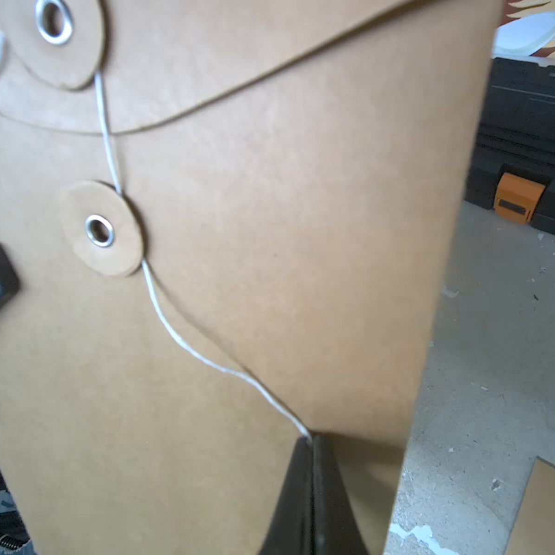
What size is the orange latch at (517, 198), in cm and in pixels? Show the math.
Physical span ≈ 4.6 cm
Endpoints: (510, 220), (524, 178)
Span in pixels = √((524 − 510)² + (220 − 178)²) = 44 px
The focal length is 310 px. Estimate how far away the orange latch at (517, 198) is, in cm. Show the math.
Distance = focal length × physical span ÷ span in pixels = 310 × 4.6 ÷ 44 = 32.4 cm
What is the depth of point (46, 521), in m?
0.16
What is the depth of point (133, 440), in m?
0.12
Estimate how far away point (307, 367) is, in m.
0.08
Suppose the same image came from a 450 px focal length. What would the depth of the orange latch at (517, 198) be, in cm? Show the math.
Distance = focal length × physical span ÷ span in pixels = 450 × 4.6 ÷ 44 = 47.0 cm
